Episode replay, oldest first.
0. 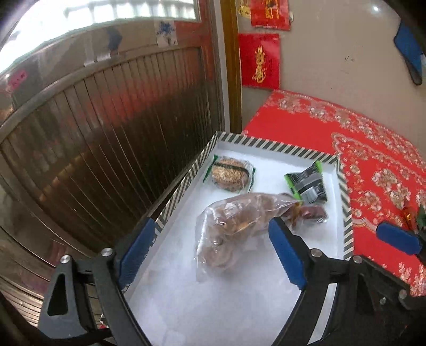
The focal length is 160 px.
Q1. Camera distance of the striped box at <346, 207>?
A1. 16 centimeters

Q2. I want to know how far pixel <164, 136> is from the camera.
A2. 44 centimeters

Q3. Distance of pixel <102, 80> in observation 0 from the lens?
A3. 22 centimeters

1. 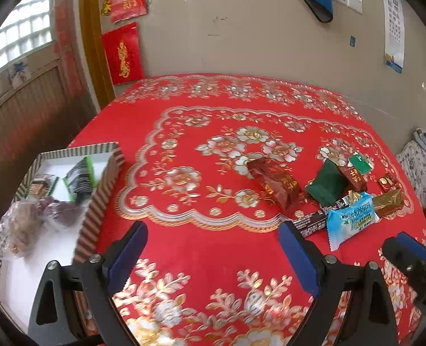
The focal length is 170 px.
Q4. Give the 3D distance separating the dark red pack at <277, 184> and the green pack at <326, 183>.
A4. 9 centimeters

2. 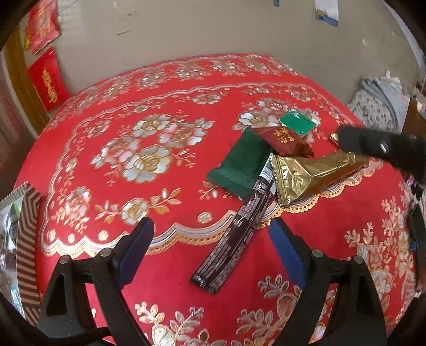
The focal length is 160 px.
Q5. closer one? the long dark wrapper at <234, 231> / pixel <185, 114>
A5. the long dark wrapper at <234, 231>

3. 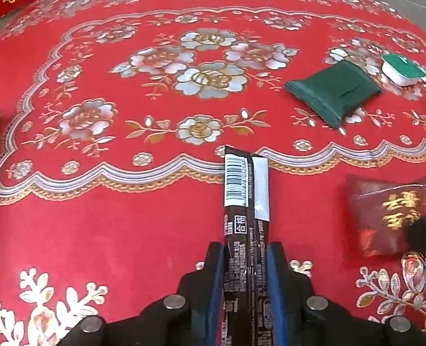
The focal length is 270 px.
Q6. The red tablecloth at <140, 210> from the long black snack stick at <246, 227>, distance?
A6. 6 centimeters

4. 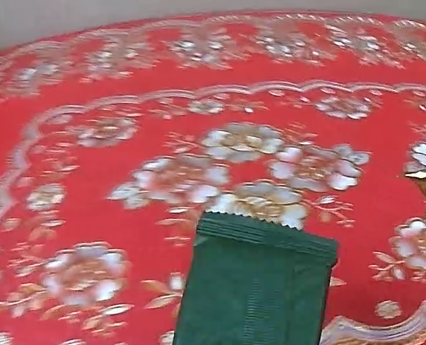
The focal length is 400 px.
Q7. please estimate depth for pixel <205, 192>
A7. 25 centimeters

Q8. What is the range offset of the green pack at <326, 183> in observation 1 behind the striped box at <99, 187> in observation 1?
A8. 3 centimeters

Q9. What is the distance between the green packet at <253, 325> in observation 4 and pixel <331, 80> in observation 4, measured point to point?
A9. 32 centimeters

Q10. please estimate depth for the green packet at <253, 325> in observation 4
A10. 11 centimeters

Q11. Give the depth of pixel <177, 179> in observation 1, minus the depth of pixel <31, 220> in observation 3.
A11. 9 centimeters

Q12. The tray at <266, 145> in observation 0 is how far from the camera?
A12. 26 centimeters

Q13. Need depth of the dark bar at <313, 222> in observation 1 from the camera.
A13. 17 centimeters

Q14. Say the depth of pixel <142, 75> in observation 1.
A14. 57 centimeters

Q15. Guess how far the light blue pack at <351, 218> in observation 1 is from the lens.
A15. 15 centimeters

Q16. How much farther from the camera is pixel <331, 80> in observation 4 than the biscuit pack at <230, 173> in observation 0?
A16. 16 centimeters

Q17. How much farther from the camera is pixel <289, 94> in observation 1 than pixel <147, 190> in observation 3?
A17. 29 centimeters

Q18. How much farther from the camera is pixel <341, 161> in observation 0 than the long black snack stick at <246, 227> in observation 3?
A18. 13 centimeters

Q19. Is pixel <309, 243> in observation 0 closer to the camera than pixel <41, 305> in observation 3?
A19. no

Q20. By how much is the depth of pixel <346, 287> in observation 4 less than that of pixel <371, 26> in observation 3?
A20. 14 centimeters

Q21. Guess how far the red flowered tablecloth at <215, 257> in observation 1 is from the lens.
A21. 16 centimeters

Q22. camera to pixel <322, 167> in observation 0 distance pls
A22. 23 centimeters

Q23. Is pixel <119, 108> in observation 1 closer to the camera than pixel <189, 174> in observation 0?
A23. no

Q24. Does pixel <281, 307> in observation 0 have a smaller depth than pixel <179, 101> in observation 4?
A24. yes

